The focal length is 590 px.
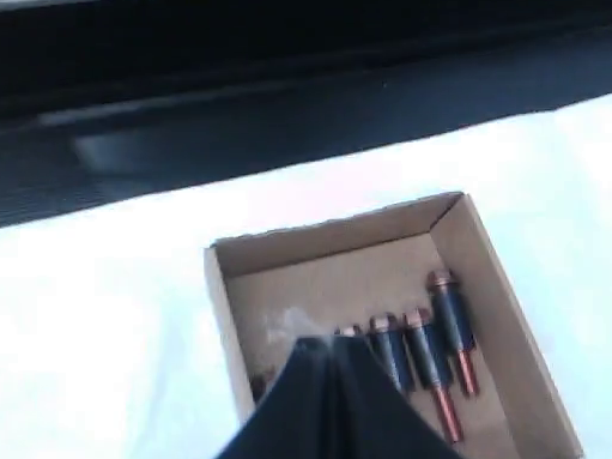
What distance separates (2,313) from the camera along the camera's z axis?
1.058 ft

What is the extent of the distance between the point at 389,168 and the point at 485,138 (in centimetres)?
8.0

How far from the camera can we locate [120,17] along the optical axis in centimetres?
40.9

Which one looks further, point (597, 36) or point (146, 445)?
point (597, 36)

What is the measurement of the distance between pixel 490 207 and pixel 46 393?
0.288 metres

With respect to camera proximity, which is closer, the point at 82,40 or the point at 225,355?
the point at 225,355

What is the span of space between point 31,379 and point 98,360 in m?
0.033

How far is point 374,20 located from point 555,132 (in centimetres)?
15.7

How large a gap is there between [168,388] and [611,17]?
1.506 feet

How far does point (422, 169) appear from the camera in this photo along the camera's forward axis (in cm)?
39.9

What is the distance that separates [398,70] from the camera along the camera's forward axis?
1.427 ft

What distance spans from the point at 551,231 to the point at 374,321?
5.74 inches

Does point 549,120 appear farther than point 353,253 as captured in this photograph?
Yes

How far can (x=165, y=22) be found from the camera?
0.412m

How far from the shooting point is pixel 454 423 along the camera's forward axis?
33.4cm

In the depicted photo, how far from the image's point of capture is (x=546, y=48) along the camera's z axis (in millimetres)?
468

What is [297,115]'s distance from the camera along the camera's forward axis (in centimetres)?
40.4

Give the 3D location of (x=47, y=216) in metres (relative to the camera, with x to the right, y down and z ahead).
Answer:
(-0.148, -0.008, 0.347)

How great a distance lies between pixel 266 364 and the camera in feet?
1.096

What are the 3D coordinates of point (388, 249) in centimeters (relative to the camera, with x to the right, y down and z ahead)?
(5.3, 1.3, 37.4)

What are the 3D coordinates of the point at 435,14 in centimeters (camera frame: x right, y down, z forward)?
(9.9, -16.4, 44.6)

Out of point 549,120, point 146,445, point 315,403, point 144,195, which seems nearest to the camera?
point 315,403

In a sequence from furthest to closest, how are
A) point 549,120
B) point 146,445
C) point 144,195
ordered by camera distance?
1. point 549,120
2. point 144,195
3. point 146,445
